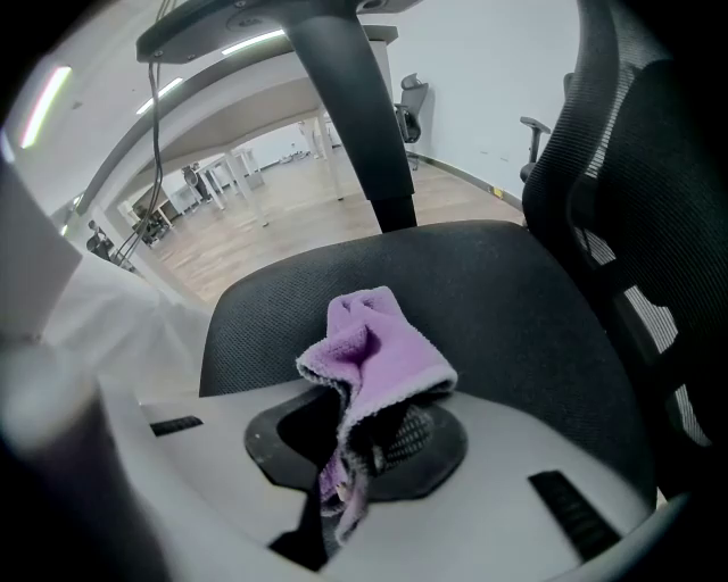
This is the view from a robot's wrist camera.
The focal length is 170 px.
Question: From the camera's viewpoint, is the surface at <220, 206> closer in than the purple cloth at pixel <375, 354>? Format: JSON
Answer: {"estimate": false}

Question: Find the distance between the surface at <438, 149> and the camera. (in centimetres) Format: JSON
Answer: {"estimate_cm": 154.8}

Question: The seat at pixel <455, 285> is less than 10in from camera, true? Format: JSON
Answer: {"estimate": true}

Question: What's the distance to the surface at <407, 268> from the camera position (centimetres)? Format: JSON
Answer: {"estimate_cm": 15.0}

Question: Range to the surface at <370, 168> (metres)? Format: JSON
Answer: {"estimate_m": 0.153}

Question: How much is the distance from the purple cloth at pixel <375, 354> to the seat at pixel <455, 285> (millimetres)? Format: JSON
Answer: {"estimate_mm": 91}

